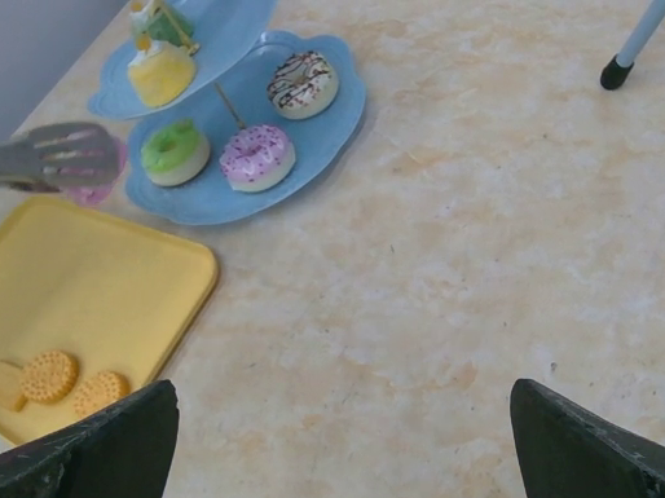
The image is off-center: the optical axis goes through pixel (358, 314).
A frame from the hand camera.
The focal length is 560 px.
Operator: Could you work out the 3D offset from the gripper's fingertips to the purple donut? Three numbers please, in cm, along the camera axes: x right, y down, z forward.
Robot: -9.0, -16.7, 35.5
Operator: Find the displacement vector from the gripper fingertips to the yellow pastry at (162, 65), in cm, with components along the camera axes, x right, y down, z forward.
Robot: -15.3, -22.0, 29.5
